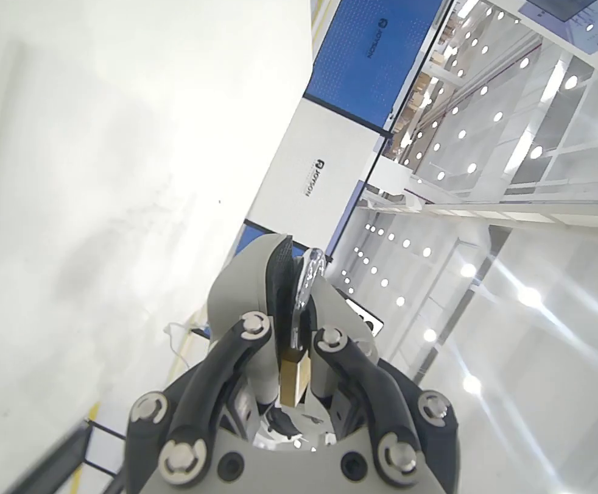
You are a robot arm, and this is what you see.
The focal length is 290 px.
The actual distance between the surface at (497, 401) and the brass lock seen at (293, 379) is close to 16.1 feet.
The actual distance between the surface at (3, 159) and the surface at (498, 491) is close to 16.9 feet.
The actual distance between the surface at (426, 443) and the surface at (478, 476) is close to 17.0 feet.
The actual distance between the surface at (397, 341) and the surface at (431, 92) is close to 17.2 feet.
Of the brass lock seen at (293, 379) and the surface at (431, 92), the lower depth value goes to the brass lock seen at (293, 379).
